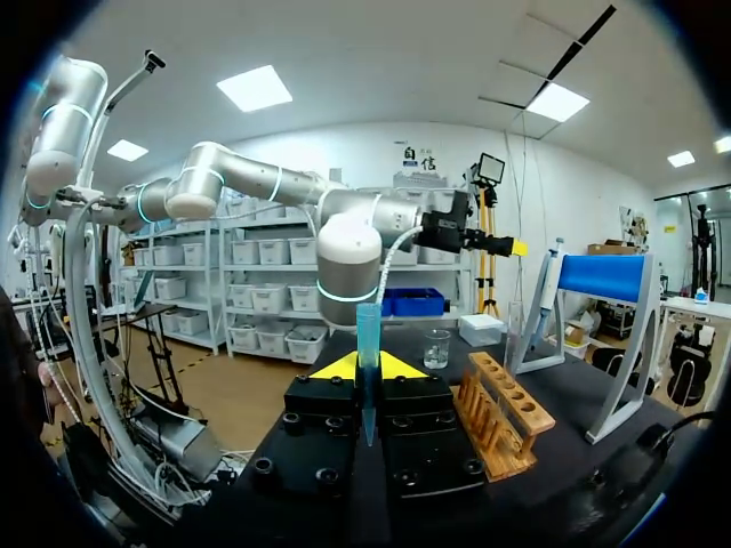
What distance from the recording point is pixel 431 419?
8.2 cm

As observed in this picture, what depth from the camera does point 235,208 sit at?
2.065m

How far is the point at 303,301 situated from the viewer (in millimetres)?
2067

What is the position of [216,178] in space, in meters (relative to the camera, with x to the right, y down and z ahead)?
(-0.363, -0.207, 0.458)

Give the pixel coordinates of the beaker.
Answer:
(436, 348)

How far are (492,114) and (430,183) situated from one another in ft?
3.831

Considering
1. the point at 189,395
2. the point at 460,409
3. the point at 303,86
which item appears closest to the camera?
the point at 460,409

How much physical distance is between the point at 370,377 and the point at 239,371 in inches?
88.43

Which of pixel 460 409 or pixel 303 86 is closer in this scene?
pixel 460 409

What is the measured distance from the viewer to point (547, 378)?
0.377 metres

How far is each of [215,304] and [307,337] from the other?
1218 mm

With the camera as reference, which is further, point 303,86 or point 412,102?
point 412,102

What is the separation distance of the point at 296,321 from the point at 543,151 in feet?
12.386

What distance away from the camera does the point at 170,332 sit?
7.106 ft

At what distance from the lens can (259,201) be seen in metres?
2.040

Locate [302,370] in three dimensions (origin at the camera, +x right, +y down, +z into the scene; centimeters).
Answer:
(-61.3, 93.5, 196.2)

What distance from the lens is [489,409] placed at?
24.0 centimetres

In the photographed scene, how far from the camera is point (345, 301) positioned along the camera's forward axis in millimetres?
361
